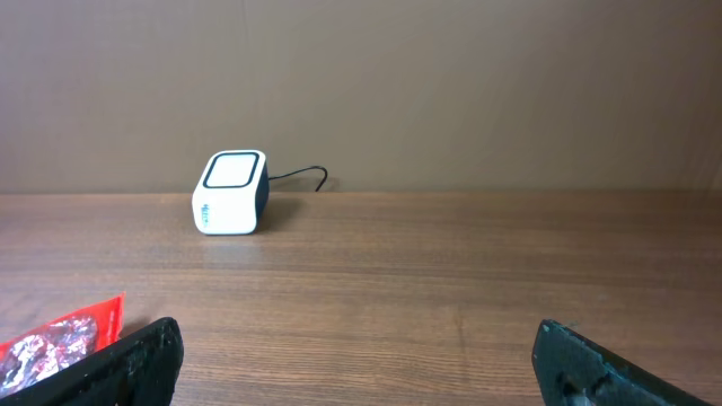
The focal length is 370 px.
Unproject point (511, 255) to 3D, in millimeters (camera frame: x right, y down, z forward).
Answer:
(189, 66, 448)

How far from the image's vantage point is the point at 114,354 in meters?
0.071

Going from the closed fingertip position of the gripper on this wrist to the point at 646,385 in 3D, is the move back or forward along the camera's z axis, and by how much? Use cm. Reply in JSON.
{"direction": "back", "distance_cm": 3.3}

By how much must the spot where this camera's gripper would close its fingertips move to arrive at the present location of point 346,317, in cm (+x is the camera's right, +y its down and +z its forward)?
(-1.0, 8.0, 26.9)

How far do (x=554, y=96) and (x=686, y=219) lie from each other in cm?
25.1

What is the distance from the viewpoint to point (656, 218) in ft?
1.698

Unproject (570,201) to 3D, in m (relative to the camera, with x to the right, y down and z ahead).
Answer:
(0.337, -0.001, 0.577)

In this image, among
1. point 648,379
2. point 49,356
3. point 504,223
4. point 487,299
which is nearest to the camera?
point 648,379

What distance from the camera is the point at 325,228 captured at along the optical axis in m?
0.527

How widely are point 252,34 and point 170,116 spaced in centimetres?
20.5

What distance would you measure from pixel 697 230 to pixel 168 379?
0.636 metres

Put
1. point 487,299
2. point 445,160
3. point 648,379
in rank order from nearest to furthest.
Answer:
point 648,379, point 487,299, point 445,160

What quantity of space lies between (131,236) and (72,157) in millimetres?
282

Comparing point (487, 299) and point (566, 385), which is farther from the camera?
point (487, 299)

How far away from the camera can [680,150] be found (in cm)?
57.5

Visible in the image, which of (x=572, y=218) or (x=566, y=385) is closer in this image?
(x=566, y=385)

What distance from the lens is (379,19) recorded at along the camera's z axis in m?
0.529

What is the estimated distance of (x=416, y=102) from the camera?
57.7cm

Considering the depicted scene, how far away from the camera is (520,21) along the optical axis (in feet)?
1.690

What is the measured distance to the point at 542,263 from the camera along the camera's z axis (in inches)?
16.99

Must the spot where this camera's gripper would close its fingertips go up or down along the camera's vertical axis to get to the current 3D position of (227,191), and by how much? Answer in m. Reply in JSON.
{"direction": "up", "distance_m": 0.050}

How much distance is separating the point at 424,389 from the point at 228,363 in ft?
0.554

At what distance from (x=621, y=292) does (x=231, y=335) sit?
399 millimetres

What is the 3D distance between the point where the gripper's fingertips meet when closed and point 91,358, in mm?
57

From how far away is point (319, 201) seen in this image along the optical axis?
61.2cm

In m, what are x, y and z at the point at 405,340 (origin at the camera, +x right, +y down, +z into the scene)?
(0.044, 0.127, 0.335)

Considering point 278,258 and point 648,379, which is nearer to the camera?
point 648,379
